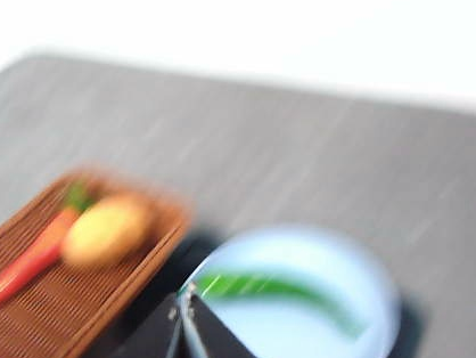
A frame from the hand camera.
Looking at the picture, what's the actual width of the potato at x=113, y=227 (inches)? It's about 2.5 inches across.
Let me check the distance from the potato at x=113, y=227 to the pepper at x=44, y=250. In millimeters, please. approx 86 millimeters
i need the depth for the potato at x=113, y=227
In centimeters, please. It's 53.7 centimeters away.
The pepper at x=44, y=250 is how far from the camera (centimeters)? Maybe 56.2 centimeters.
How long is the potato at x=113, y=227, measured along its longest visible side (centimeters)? I'd guess 10.8 centimeters.
